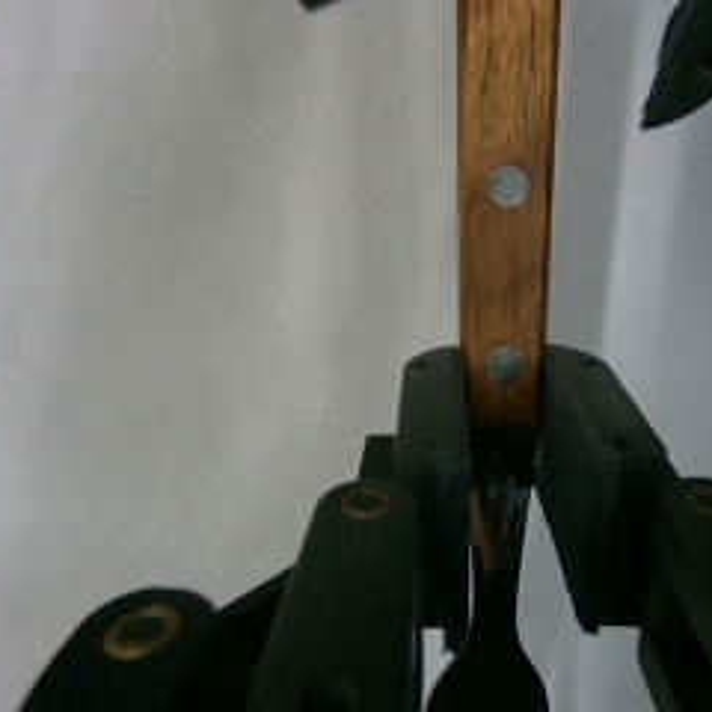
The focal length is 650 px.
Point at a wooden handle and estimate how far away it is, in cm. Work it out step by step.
Pixel: (505, 295)
Endpoints: (460, 212), (549, 216)
Apparent span = √((549 − 460)² + (216 − 212)²) = 89 px
True span ≈ 1.1 cm
Distance = focal length × true span ÷ apparent span = 650 × 1.1 ÷ 89 = 8.0 cm
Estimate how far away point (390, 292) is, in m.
0.16
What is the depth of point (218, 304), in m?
0.16
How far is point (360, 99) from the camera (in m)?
0.16
